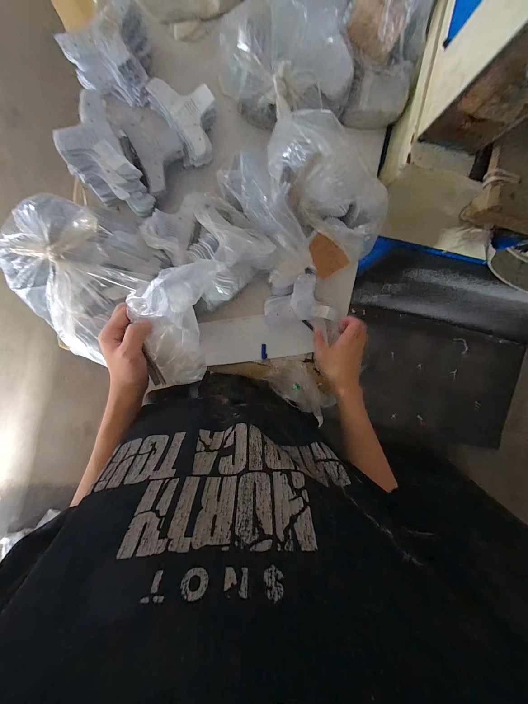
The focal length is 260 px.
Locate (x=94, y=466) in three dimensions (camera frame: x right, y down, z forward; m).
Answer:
(-0.228, 0.155, 0.350)

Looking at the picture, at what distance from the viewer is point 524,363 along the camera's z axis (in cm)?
161.3

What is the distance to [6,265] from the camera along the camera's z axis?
1.332 feet

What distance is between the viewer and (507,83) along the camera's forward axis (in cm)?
33.2

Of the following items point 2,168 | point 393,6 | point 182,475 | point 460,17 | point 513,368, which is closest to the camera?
point 182,475

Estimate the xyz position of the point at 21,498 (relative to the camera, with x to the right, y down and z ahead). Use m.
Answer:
(-1.414, 0.853, 1.515)

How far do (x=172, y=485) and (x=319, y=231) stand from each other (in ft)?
1.634

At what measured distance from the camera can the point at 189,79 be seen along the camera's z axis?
0.531m

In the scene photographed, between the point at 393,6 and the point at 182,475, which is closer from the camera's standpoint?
the point at 182,475

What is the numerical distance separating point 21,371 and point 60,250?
138.0cm

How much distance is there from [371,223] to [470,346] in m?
1.585

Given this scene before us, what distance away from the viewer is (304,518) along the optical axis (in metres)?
0.221

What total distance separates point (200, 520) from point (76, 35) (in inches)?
28.41

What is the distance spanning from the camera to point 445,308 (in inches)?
52.17

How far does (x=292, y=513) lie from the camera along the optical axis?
224 mm

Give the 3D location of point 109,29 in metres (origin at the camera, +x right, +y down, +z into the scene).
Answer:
(-0.250, -0.520, 0.419)

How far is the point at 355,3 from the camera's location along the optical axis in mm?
457

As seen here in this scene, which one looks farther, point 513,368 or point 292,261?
point 513,368

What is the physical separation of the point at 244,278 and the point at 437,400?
1.531 meters

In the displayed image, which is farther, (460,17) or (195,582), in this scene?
(460,17)

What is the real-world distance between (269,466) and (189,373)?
193 mm

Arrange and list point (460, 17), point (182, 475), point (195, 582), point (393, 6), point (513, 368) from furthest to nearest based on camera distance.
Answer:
point (513, 368), point (393, 6), point (460, 17), point (182, 475), point (195, 582)

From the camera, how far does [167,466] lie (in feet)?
0.924
